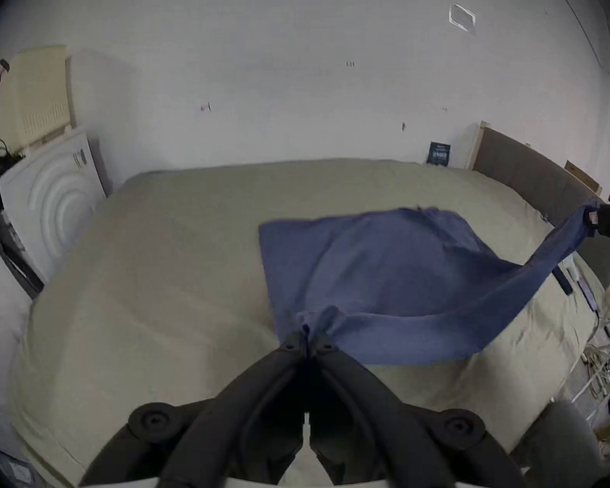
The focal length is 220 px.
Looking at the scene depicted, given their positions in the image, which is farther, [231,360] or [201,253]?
[201,253]

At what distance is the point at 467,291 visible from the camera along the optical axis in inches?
13.84

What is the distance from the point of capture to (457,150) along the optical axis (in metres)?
1.10

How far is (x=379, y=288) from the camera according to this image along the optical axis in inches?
14.22

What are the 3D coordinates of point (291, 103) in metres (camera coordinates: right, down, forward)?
(-0.064, -0.621, 0.835)

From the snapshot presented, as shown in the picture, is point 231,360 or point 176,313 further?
point 176,313

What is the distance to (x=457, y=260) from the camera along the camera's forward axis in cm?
41.2

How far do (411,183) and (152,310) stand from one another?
0.92 metres

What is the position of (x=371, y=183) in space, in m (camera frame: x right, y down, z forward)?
(0.244, -0.223, 0.762)

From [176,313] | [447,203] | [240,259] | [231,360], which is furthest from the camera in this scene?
[447,203]

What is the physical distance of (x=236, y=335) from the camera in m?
0.31

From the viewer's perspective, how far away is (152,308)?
326mm

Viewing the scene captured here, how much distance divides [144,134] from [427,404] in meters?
1.30

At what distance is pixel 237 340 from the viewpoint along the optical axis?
30.0 cm

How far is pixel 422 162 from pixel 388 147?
27.1cm

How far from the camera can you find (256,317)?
334 millimetres

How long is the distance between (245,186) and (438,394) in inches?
29.24

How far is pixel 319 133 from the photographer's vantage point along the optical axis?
3.103ft

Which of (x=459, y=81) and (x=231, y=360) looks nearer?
(x=231, y=360)

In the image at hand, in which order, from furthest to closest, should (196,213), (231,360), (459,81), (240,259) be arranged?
(459,81) > (196,213) > (240,259) > (231,360)

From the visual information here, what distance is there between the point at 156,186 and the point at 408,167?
1135mm

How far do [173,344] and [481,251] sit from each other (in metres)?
0.69

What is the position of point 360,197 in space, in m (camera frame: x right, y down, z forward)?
(0.174, -0.145, 0.665)
